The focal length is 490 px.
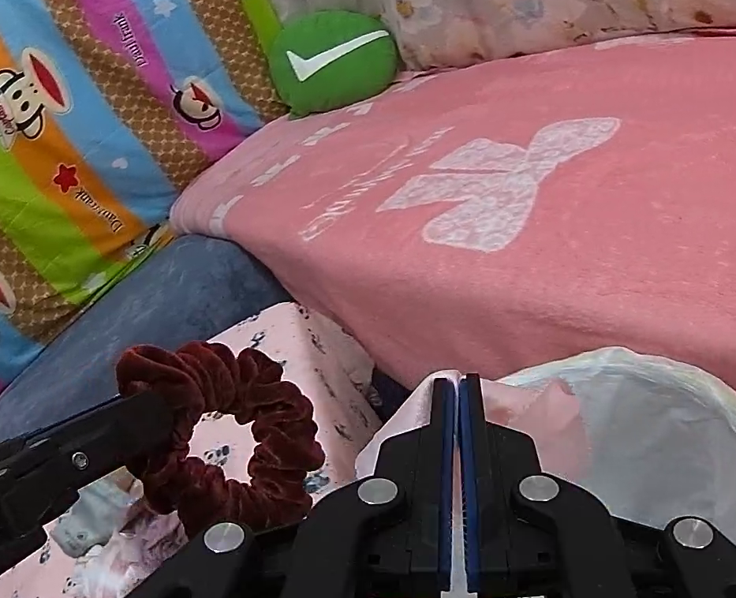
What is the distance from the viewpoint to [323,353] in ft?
1.82

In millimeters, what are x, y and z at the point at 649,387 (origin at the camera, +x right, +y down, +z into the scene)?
(180, 60, 277)

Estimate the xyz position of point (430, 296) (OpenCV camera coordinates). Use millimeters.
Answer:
(57, -2, 444)

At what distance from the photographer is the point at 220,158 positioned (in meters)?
1.21

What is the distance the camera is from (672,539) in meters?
0.06

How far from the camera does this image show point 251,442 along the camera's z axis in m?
0.42

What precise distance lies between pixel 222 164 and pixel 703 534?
1.25 meters

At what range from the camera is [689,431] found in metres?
0.26

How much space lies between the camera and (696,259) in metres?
0.29

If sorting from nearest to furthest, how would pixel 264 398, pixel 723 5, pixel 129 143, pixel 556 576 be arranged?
pixel 556 576, pixel 264 398, pixel 723 5, pixel 129 143

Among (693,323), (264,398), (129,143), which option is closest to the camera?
(264,398)

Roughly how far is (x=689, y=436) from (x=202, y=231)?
975 mm

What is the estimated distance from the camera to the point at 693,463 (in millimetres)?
277

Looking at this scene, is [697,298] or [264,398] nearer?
[264,398]

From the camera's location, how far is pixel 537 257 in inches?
14.76

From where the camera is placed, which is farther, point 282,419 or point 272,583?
point 282,419

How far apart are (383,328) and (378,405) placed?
0.441 feet

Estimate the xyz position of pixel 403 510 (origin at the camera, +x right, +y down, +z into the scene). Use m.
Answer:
(0.005, 0.036, 0.079)

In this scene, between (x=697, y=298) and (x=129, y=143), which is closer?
(x=697, y=298)

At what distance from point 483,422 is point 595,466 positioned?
31.7 cm

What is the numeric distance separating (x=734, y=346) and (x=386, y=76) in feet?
3.81

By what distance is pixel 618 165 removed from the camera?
42.1 cm

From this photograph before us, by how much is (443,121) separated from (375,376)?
0.42 metres
